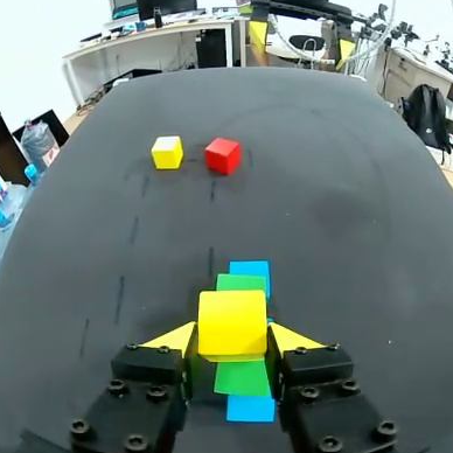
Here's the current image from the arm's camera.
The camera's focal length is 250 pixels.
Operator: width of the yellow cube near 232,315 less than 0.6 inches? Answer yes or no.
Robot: no
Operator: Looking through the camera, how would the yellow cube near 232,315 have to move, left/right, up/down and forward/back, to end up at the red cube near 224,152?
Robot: left 0.3 inches, up 5.0 inches, forward 6.4 inches
